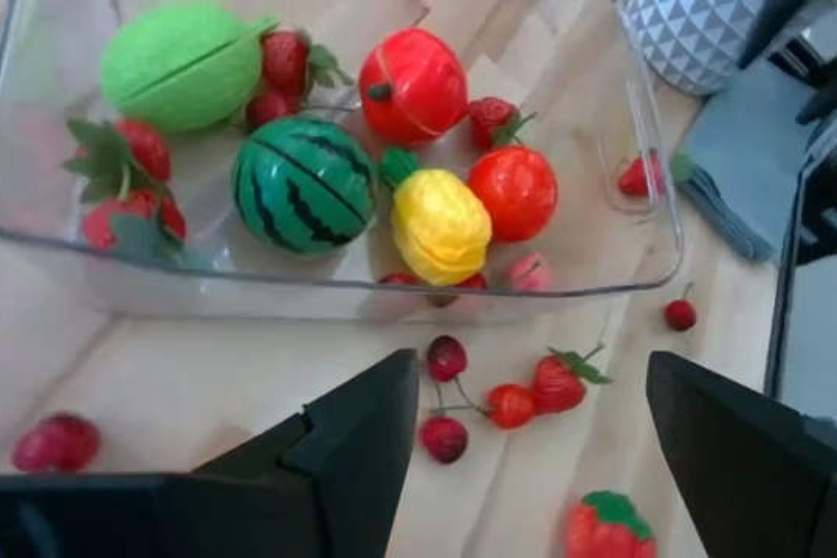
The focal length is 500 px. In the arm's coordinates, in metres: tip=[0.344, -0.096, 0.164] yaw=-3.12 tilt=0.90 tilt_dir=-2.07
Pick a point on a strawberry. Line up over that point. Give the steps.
Strawberry: at (563, 369)
Spot straight below the gripper: (337, 437)
Error right in the image ≈ 0.110 m
Error up in the image ≈ 0.039 m
Image right, in the arm's axes = (cos(yaw), sin(yaw)) = (cos(-3.12), sin(-3.12)) = (-1.000, -0.022)
Image up, in the arm's axes = (-sin(yaw), cos(yaw)) = (0.022, -1.000)
Move = error right × image right + error up × image up = 0.110 × (-1.000, -0.022) + 0.039 × (0.022, -1.000) = (-0.109, -0.041) m
New position = tip + move = (0.344, -0.096) + (-0.109, -0.041) = (0.235, -0.137) m
Length of the move = √((-0.109)² + (-0.041)²) = 0.116 m
Lined up to begin with (within 0.02 m)? 0.116 ≥ 0.02, so no
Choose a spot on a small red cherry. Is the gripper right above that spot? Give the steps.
Small red cherry: at (445, 354)
Spot straight below the gripper: (337, 437)
Error right in the image ≈ 0.045 m
Error up in the image ≈ 0.042 m
Image right, in the arm's axes = (cos(yaw), sin(yaw)) = (cos(-3.12), sin(-3.12)) = (-1.000, -0.022)
Image up, in the arm's axes = (-sin(yaw), cos(yaw)) = (0.022, -1.000)
Move = error right × image right + error up × image up = 0.045 × (-1.000, -0.022) + 0.042 × (0.022, -1.000) = (-0.044, -0.043) m
New position = tip + move = (0.344, -0.096) + (-0.044, -0.043) = (0.300, -0.139) m
Length of the move = √((-0.044)² + (-0.043)²) = 0.062 m
Lined up (within 0.02 m)? 0.062 ≥ 0.02, so no
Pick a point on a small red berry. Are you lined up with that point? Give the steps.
Small red berry: at (442, 431)
Spot straight below the gripper: (337, 437)
Error right in the image ≈ 0.046 m
Error up in the image ≈ 0.004 m
Image right, in the arm's axes = (cos(yaw), sin(yaw)) = (cos(-3.12), sin(-3.12)) = (-1.000, -0.022)
Image up, in the arm's axes = (-sin(yaw), cos(yaw)) = (0.022, -1.000)
Move = error right × image right + error up × image up = 0.046 × (-1.000, -0.022) + 0.004 × (0.022, -1.000) = (-0.046, -0.005) m
New position = tip + move = (0.344, -0.096) + (-0.046, -0.005) = (0.298, -0.101) m
Length of the move = √((-0.046)² + (-0.005)²) = 0.046 m
Lined up (within 0.02 m)? 0.046 ≥ 0.02, so no
